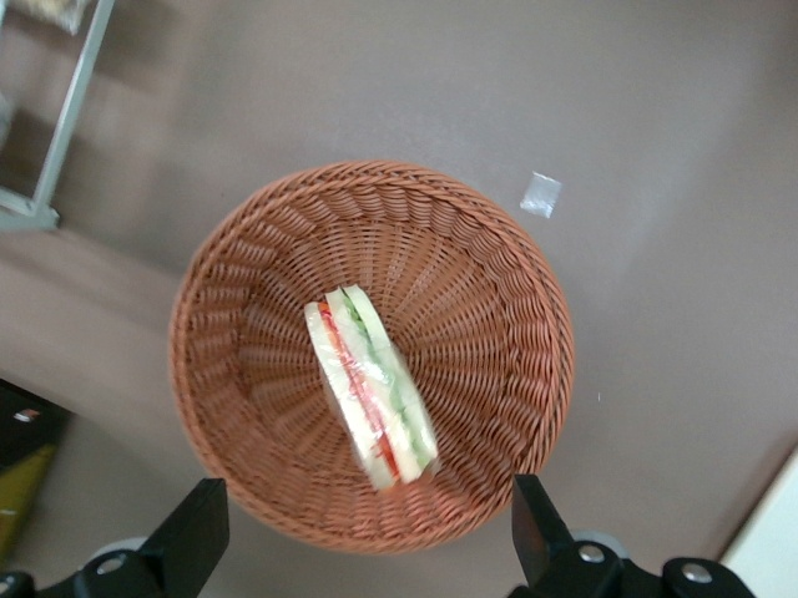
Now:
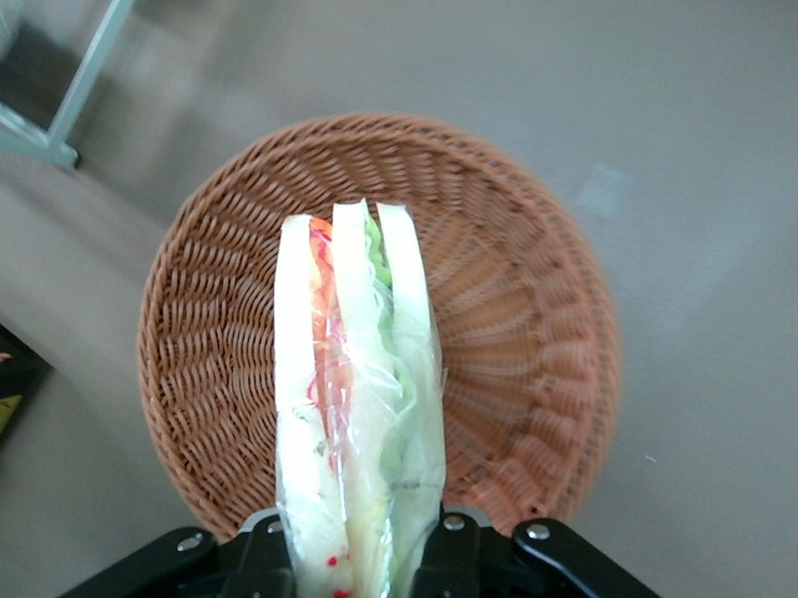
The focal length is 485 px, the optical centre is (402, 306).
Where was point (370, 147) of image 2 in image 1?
[352, 189]
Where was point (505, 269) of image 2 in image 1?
[472, 270]
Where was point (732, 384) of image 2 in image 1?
[650, 331]
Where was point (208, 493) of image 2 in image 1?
[257, 494]
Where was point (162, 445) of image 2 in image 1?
[210, 463]
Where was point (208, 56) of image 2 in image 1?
[174, 107]
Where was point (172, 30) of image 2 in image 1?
[133, 85]
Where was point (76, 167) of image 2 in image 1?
[59, 226]
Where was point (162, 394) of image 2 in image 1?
[201, 421]
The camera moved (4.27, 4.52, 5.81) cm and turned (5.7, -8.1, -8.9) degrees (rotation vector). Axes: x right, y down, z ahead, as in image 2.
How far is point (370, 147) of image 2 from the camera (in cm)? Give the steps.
In image 1: (352, 189)
Lens distortion: small
Without the rotation = (352, 189) rotated by (-5.7, 8.1, 8.9) degrees = (435, 238)
Parallax in y = 238 - 147 = 91 px
Pixels from centre = 238 - 306 = -68 px
Depth = (focal length * move down - pixels from centre * move ahead) / parallax = (485 * 4.52 - (-68) * 5.81) / 91 = (2192.2 - (-395.08)) / 91 = 2587.28 / 91 = 28.4 cm
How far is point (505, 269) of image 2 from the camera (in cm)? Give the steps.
In image 1: (472, 270)
Lens distortion: small
Without the rotation = (472, 270) rotated by (-5.7, 8.1, 8.9) degrees = (545, 335)
Parallax in y = 335 - 269 = 66 px
Pixels from centre = 335 - 306 = 29 px
Depth = (focal length * move down - pixels from centre * move ahead) / parallax = (485 * 4.52 - 29 * 5.81) / 66 = (2192.2 - 168.49) / 66 = 2023.71 / 66 = 30.7 cm
